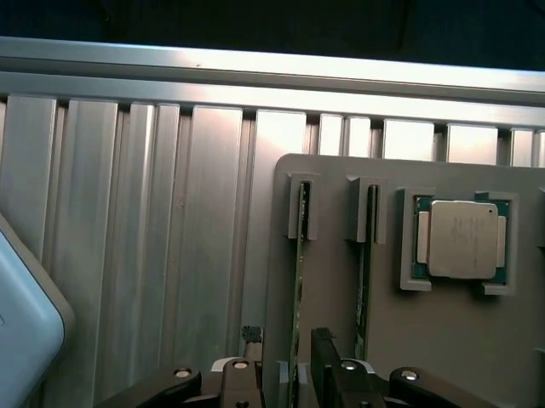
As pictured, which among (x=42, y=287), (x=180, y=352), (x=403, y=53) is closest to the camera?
(x=42, y=287)

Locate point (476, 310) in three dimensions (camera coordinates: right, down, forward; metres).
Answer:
(0.121, 0.061, 0.196)

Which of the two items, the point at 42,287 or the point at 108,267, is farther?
the point at 108,267

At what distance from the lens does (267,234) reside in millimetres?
206

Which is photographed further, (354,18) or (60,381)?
(354,18)

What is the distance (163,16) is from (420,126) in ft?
3.69

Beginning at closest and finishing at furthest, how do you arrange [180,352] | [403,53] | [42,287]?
[42,287] < [180,352] < [403,53]

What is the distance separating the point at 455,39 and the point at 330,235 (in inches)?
46.07

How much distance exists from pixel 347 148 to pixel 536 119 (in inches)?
4.74

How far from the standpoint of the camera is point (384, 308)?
0.20 meters

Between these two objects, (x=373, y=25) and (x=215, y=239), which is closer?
(x=215, y=239)

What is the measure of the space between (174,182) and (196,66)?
74mm

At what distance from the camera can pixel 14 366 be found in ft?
0.55

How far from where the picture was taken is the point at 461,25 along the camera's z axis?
1.07 meters

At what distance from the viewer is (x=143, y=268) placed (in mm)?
208

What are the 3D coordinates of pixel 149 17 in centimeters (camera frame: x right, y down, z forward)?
(-39.5, -61.6, 107.1)

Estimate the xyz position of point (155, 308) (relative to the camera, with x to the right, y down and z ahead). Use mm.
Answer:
(-72, 62, 207)

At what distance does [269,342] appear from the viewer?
7.92 inches

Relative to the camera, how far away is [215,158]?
20.9cm

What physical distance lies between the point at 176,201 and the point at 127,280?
0.06 meters

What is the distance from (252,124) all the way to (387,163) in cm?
8.7

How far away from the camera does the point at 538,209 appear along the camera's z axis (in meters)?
0.20

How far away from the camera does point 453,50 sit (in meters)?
1.06
